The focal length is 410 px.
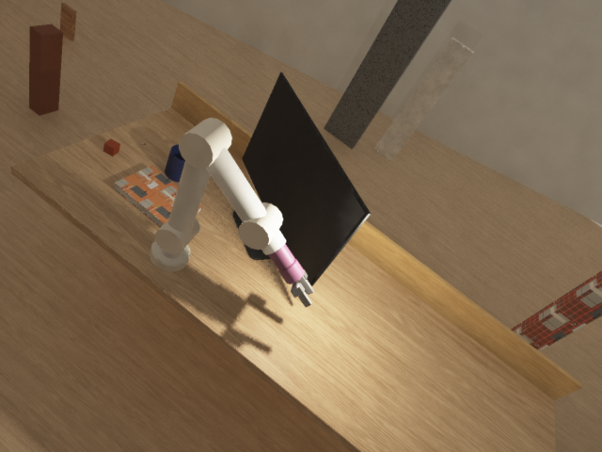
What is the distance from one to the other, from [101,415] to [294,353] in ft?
2.518

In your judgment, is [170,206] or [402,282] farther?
[402,282]

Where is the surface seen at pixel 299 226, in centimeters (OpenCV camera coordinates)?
(-0.4, 0.1, 126.1)

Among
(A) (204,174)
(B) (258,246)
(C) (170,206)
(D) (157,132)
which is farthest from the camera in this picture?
(D) (157,132)

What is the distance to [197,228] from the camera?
116.9 centimetres

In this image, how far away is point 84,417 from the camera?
1.405 m

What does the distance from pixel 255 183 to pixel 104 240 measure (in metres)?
0.537

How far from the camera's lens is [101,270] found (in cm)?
178.2

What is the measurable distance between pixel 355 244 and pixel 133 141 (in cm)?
91.6

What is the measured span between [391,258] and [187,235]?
0.817 meters

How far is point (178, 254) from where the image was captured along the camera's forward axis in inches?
46.65

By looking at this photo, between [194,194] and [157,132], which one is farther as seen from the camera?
[157,132]

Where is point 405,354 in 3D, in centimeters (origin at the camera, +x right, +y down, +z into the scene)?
(35.1, 43.0, 138.4)

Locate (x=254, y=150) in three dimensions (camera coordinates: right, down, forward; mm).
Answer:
(-167, -271, 1481)

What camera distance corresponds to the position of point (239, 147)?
1.676 m

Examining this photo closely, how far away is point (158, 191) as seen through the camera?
4.423 ft

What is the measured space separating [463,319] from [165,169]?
1.241m

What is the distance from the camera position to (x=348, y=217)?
107.6 centimetres

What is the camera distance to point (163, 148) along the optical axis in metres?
1.533

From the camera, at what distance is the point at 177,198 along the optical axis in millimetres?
1045

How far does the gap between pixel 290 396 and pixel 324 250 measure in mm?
408

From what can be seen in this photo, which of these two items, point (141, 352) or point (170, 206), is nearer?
point (170, 206)

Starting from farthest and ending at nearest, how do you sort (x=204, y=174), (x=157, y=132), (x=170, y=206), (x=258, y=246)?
(x=157, y=132) > (x=170, y=206) > (x=258, y=246) > (x=204, y=174)
